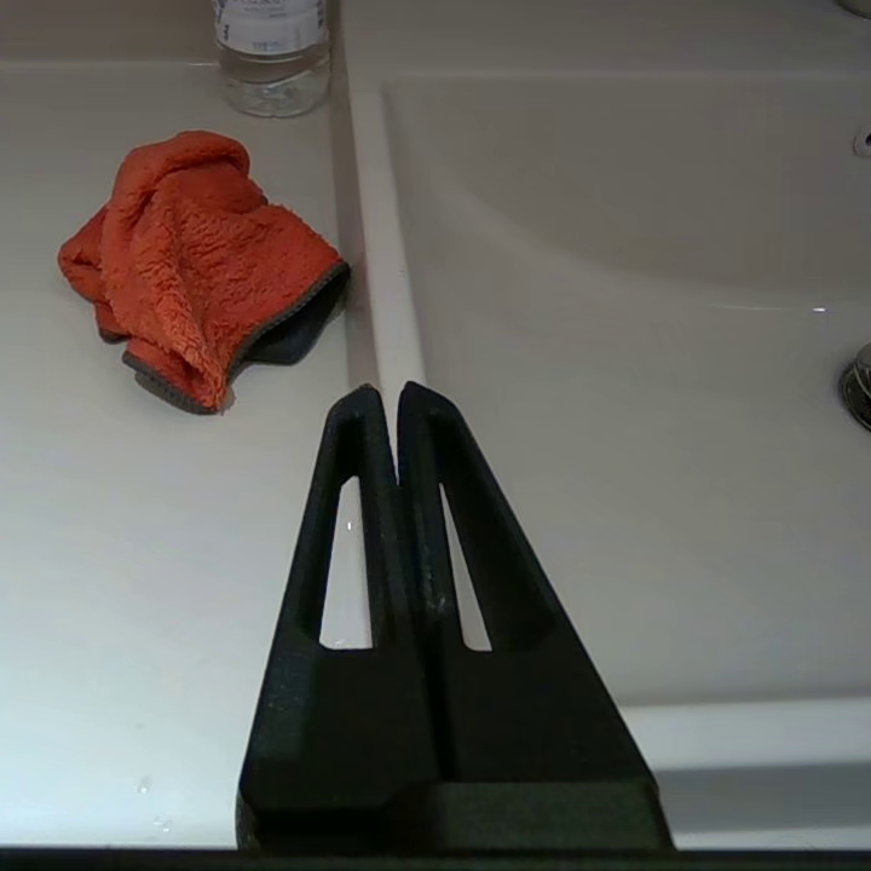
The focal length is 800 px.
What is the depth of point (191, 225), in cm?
31.7
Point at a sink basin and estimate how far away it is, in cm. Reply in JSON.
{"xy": [694, 509], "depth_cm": 36.7}
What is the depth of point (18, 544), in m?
0.29
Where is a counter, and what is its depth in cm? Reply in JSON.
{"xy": [5, 569], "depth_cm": 28.5}
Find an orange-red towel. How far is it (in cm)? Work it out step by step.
Position in the image: (200, 260)
Edge pixels: (114, 180), (281, 364)
Span in the image = sqrt((281 - 114)^2 + (364 - 180)^2) = 248 px
Real span: about 10.2 cm
Distance from the camera = focal length * real span / span in the image = 800 * 10.2 / 248 = 32.9 cm
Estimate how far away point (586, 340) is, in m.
0.43
